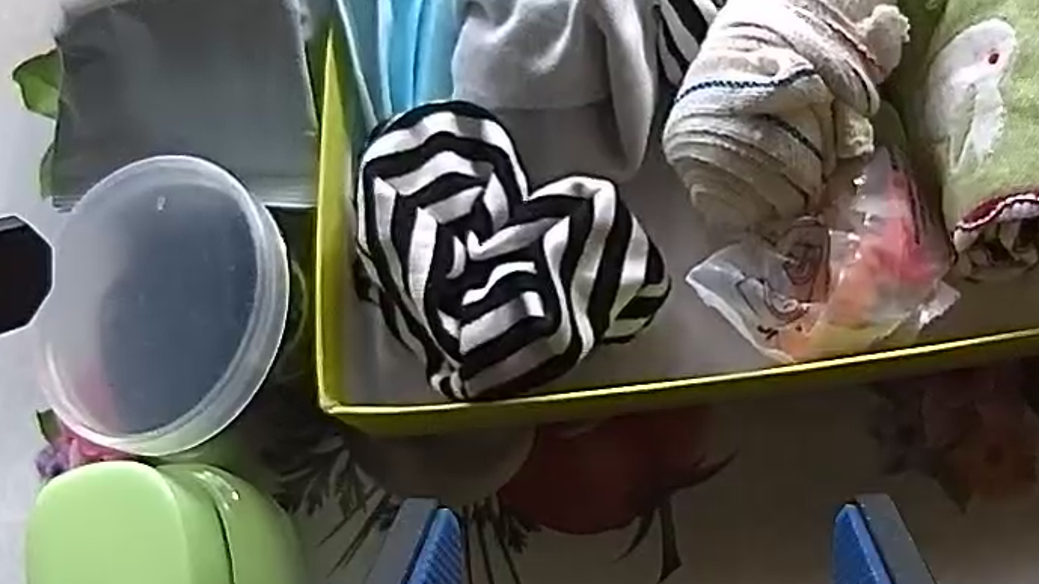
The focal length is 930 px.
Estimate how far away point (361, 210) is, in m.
0.214
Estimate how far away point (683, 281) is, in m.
0.230
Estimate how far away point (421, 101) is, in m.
0.237
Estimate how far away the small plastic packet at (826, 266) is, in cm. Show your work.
Real size ≈ 3.4 cm
Edge pixels: (796, 220), (878, 345)
Apparent size = √((878 - 796)² + (345 - 220)²) = 149 px
Depth = focal length · real size / apparent size = 930 · 3.4 / 149 = 21.2 cm
